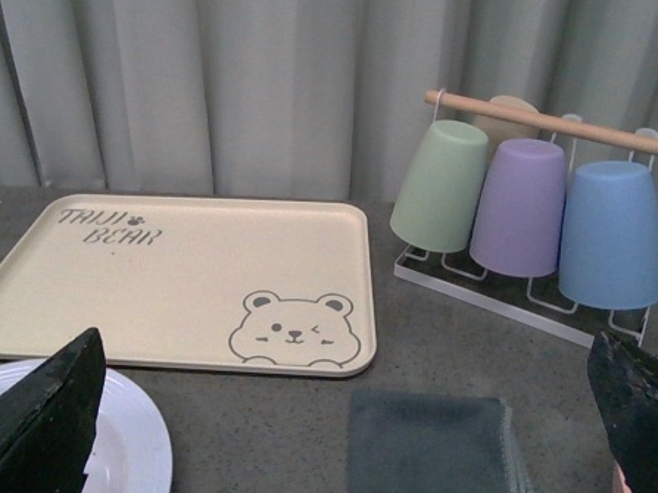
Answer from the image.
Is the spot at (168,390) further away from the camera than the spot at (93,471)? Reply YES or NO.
YES

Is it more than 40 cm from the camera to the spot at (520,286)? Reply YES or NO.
YES

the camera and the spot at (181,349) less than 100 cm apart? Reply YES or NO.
YES

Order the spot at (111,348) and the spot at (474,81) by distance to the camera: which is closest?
the spot at (111,348)

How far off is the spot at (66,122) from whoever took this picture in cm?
about 67.8 cm

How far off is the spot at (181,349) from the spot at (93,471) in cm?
about 13.7 cm

